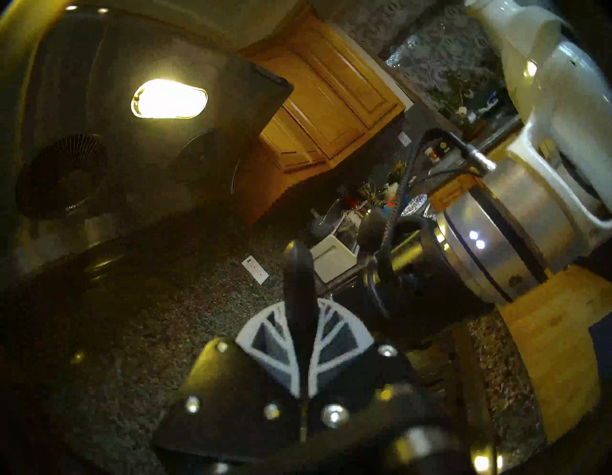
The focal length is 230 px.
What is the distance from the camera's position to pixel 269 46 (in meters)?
1.589

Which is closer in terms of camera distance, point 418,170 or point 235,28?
point 235,28

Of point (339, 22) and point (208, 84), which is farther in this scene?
point (339, 22)

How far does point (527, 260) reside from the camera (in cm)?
10.0

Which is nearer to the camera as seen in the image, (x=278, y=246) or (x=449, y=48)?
(x=278, y=246)

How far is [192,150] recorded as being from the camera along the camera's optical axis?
2.006ft

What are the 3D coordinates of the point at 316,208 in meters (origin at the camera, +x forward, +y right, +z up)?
(1.659, 0.084, 0.211)

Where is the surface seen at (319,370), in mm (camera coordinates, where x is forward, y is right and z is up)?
(71, 4, -42)

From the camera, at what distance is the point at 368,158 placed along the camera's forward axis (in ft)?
6.482

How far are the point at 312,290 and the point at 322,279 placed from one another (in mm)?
1096

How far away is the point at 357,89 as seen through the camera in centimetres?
161.6

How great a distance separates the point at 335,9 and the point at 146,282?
2349 mm

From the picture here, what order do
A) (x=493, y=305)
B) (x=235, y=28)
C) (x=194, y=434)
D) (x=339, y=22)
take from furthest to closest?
1. (x=339, y=22)
2. (x=235, y=28)
3. (x=493, y=305)
4. (x=194, y=434)

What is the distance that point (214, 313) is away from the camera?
675mm

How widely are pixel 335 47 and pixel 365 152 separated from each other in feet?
2.803

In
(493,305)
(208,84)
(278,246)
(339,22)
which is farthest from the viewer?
(339,22)

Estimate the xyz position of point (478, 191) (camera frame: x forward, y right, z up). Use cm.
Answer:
(12.3, 10.0, 2.7)

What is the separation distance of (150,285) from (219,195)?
0.467 m

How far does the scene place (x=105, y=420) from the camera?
33.4 centimetres

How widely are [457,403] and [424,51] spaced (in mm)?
2770

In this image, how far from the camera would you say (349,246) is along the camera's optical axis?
1.115 m

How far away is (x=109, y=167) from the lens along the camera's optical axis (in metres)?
0.415

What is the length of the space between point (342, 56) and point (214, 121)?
5.046 feet
